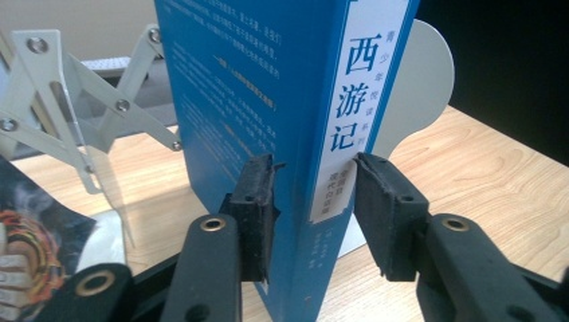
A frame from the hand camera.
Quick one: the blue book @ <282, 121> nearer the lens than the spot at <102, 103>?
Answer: yes
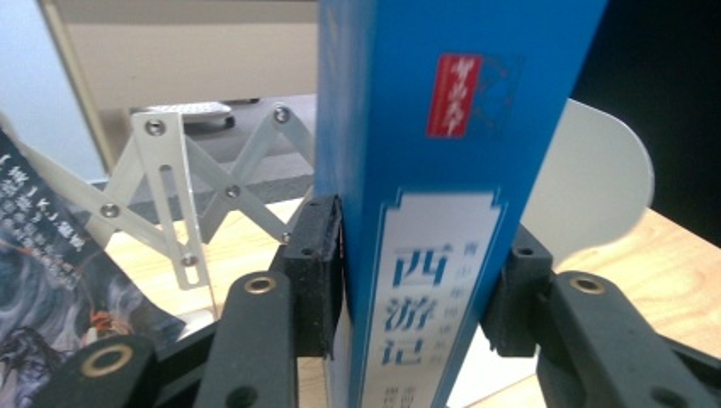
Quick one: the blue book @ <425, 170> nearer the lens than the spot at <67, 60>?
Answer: yes
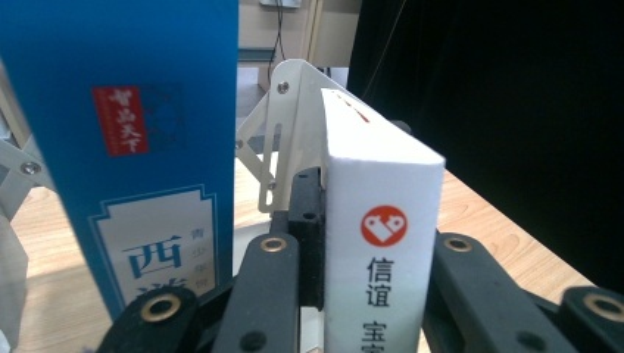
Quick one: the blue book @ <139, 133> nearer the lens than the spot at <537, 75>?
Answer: yes
